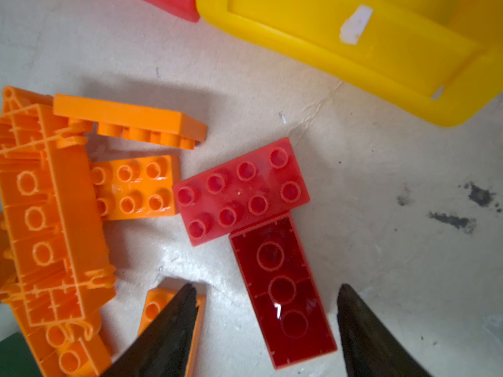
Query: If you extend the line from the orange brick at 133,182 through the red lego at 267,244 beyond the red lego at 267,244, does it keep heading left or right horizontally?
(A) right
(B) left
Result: A
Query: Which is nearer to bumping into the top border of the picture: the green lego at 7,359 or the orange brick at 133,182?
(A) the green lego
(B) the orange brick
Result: B
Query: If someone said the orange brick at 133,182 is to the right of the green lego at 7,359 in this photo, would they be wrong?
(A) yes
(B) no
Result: B
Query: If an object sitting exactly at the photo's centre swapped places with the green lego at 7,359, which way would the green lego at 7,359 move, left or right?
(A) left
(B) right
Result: B
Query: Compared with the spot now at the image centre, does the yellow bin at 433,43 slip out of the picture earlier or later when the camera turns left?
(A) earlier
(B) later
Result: A
